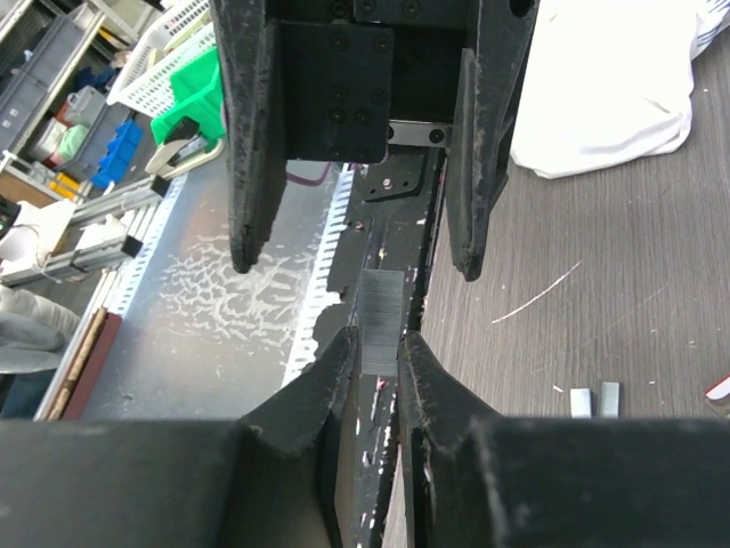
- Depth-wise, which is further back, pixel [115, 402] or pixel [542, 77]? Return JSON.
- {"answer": "pixel [115, 402]"}
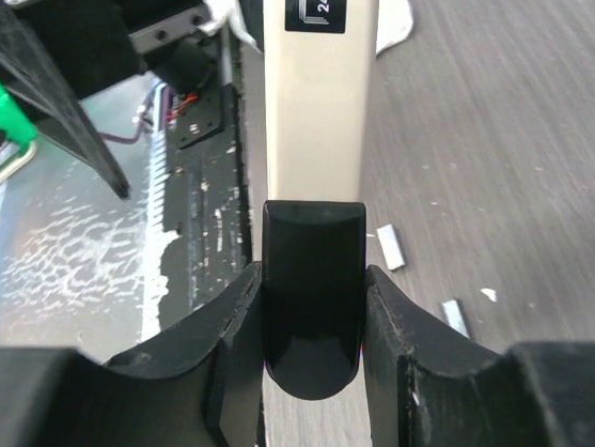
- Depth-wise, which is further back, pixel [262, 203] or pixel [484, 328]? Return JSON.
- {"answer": "pixel [262, 203]"}
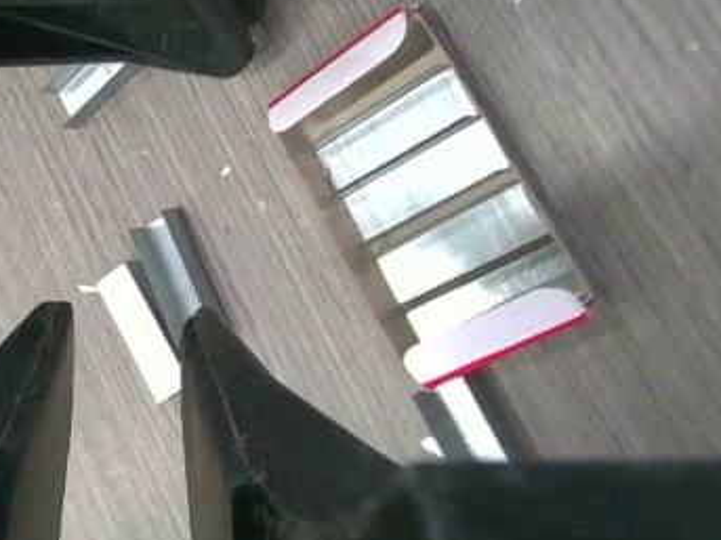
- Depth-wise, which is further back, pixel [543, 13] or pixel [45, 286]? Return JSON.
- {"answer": "pixel [45, 286]"}
